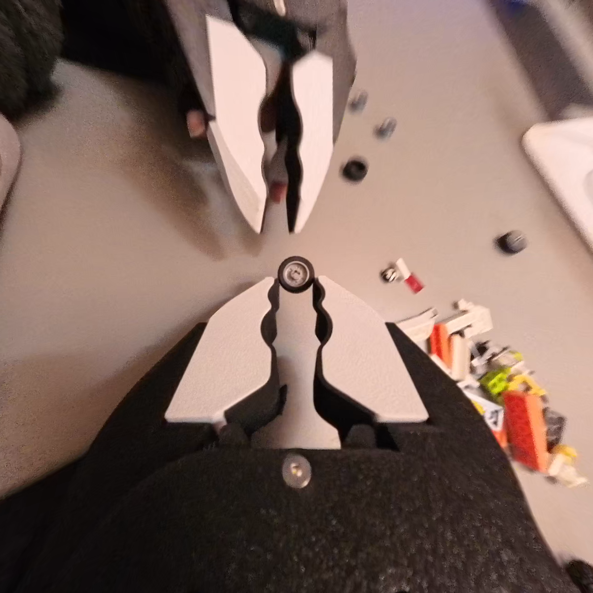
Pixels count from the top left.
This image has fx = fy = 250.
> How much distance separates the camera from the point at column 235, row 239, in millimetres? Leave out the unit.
194
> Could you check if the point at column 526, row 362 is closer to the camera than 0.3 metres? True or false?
true
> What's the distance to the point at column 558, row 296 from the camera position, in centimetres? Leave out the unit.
23.4
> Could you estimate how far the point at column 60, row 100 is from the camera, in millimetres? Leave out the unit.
203
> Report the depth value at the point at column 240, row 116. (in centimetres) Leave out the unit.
12.3
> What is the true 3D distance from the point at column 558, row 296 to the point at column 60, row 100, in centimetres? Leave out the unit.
46.8
